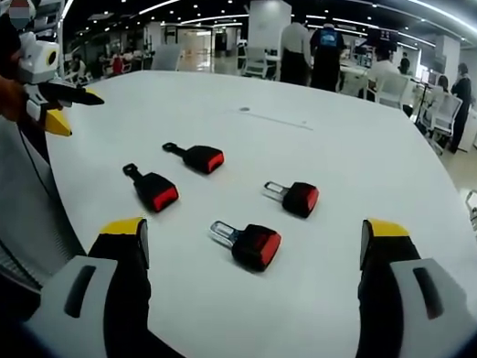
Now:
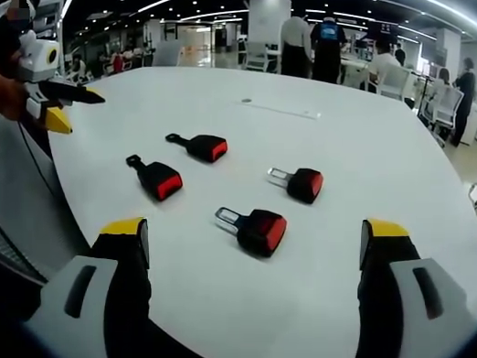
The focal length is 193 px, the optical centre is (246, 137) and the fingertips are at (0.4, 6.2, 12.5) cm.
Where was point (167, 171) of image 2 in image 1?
[163, 183]
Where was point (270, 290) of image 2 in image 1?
[264, 303]
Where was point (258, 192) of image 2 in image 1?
[253, 206]
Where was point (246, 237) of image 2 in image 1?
[240, 252]
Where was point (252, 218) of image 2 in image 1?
[247, 233]
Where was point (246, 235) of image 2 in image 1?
[240, 250]
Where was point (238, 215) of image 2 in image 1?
[232, 229]
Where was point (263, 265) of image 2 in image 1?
[257, 279]
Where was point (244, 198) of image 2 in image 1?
[239, 211]
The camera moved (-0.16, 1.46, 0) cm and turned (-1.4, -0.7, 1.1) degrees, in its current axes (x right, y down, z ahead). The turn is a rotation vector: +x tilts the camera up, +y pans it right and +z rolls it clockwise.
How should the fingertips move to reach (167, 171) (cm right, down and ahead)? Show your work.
In image 1: (163, 183)
Lens distortion: small
With the camera's turn undone = (163, 183) rotated by (1.4, 0.7, -1.1) degrees = (167, 179)
Shift in y = 179 - 171 = 8 px, too small to triangulate
Estimated depth: about 28.8 cm
Right of the camera: about -12.6 cm
Down from the camera: about 5.4 cm
Offset = (right, down, depth) - fingertips = (-12.6, 5.4, 28.8) - (0.4, 6.2, 12.5) = (-13.0, -0.8, 16.3) cm
Between the fingers? no
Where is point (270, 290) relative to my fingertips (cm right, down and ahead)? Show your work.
In image 1: (264, 303)
Lens distortion: too large to triangulate
Estimated depth: about 15.7 cm
Right of the camera: about 2.6 cm
Down from the camera: about 16.3 cm
Offset = (right, down, depth) - fingertips = (2.6, 16.3, 15.7) - (0.4, 6.2, 12.5) = (2.2, 10.1, 3.2) cm
Between the fingers? no
